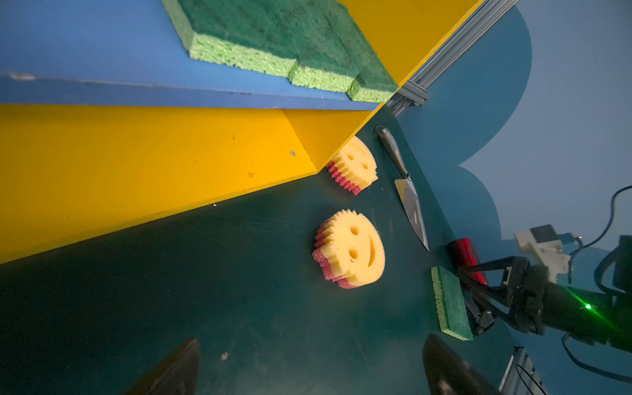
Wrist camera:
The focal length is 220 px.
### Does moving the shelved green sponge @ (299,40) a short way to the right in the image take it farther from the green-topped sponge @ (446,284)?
No.

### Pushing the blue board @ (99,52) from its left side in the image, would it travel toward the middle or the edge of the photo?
The middle.

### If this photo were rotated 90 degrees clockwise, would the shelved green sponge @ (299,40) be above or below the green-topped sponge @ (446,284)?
Above.

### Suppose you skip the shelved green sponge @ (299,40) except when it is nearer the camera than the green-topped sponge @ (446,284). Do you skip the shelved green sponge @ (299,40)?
No.

